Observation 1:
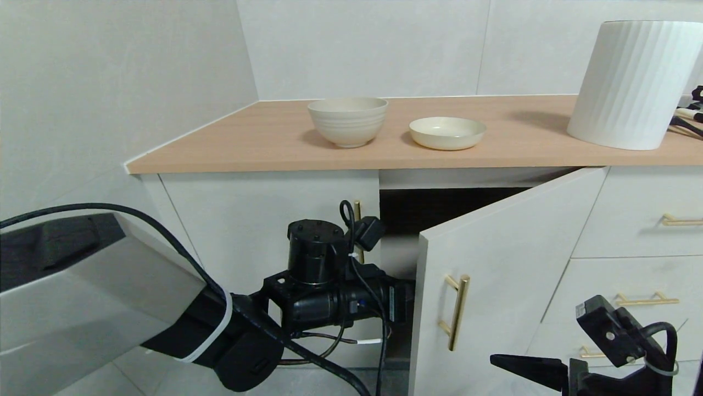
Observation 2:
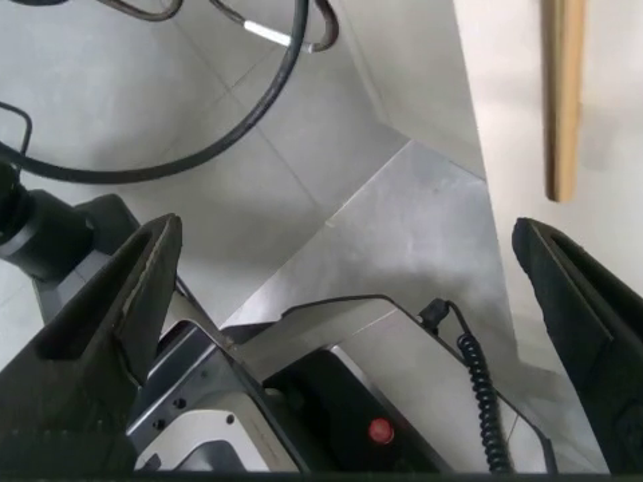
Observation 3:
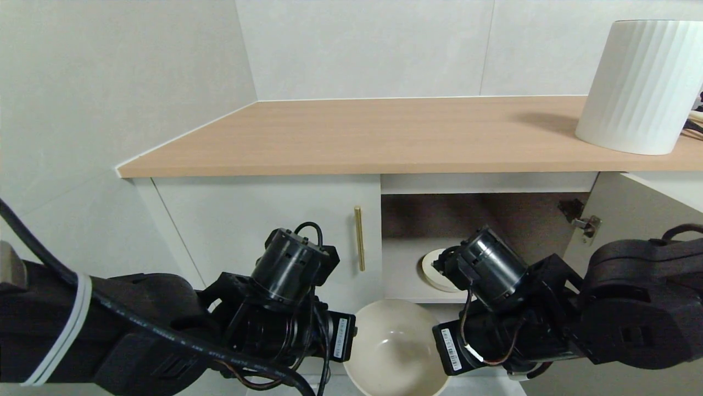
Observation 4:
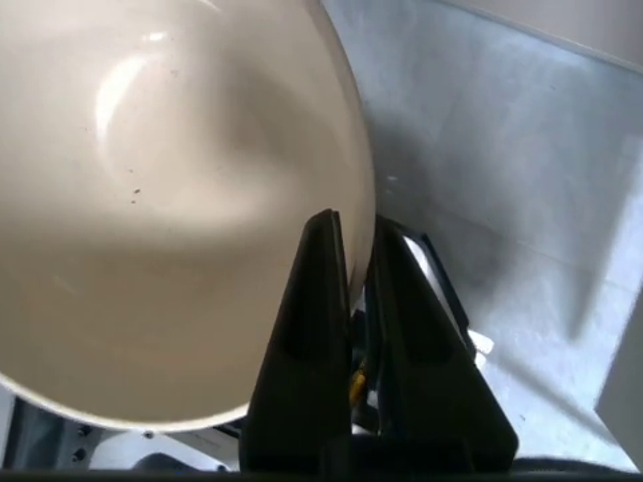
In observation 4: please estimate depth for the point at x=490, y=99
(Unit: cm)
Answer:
63.7 cm
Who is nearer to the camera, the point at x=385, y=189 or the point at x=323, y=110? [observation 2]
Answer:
the point at x=323, y=110
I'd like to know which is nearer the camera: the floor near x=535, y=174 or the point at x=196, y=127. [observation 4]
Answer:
the point at x=196, y=127
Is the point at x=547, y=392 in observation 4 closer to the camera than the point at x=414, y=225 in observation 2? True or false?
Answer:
true
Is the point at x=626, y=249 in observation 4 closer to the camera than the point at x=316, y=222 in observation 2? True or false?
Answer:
true
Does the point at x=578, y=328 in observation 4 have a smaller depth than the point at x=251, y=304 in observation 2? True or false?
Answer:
true
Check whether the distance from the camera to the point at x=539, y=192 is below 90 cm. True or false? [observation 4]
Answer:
true
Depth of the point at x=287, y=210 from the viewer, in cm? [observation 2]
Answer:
89.7 cm
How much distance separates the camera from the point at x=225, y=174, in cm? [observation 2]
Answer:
79.8 cm
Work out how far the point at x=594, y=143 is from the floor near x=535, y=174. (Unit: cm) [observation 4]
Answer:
8.5 cm
